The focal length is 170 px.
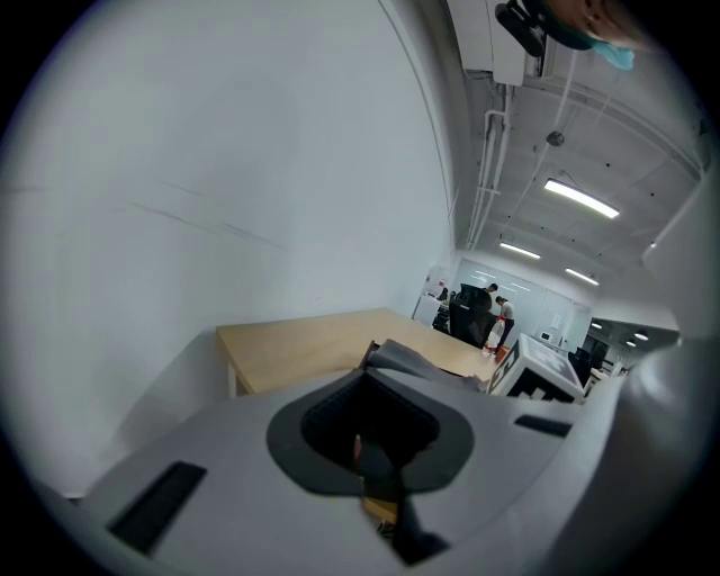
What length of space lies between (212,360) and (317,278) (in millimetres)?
383

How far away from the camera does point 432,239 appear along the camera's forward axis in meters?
1.783

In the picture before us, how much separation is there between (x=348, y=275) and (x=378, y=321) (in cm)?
26.3

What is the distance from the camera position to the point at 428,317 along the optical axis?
2.287 metres

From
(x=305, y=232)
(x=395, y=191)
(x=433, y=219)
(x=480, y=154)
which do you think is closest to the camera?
(x=305, y=232)

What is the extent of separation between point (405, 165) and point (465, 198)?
334.8cm

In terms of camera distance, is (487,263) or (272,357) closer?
(272,357)

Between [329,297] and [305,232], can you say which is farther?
[329,297]

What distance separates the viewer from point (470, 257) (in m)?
4.640

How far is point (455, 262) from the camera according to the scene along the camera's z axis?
486.4cm

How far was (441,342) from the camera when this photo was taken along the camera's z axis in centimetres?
74.8

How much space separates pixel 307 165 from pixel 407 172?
673 millimetres

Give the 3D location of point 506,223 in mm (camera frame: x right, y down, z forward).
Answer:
(3801, -1712, 3486)

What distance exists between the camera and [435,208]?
1.528 meters

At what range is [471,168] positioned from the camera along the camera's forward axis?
7.532 ft

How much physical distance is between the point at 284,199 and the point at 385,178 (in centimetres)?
49.5

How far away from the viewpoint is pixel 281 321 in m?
0.466

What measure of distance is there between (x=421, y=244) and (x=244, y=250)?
4.716 ft

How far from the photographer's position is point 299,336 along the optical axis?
413mm

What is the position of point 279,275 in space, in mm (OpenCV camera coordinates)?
(-217, -36, 422)

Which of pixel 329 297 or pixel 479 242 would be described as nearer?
pixel 329 297

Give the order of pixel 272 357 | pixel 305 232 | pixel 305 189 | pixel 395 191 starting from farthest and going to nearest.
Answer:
pixel 395 191
pixel 305 232
pixel 305 189
pixel 272 357

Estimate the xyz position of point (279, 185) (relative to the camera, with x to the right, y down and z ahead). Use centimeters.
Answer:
(-18.6, -23.5, 32.9)
